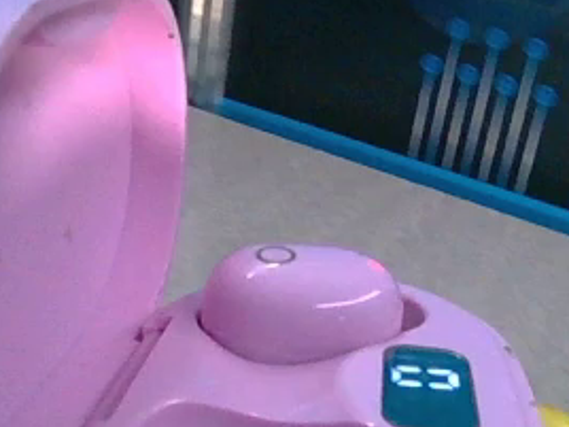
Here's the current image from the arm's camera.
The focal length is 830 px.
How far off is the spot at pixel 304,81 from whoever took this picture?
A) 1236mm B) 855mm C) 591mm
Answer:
B
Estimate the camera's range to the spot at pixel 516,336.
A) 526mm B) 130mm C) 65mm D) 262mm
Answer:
A
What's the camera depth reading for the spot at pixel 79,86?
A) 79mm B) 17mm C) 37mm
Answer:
A
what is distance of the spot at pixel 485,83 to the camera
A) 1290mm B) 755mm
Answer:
B
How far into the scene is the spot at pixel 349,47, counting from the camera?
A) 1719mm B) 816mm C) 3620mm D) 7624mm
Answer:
B
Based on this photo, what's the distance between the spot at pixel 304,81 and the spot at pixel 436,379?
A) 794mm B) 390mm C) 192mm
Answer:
A
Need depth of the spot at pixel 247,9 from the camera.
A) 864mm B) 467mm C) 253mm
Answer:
A
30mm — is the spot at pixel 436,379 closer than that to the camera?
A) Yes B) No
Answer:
B
